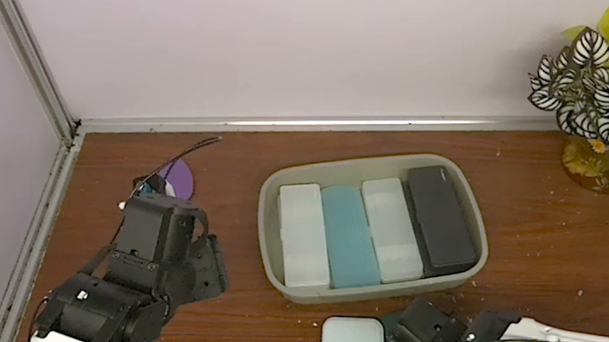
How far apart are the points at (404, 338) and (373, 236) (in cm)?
33.7
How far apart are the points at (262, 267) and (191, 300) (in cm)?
27.1
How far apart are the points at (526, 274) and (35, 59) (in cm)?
92.4
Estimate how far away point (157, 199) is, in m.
0.607
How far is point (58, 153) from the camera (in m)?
1.272
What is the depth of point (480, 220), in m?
1.011
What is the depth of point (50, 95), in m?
1.176
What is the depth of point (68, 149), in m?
1.246
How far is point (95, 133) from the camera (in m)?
1.244
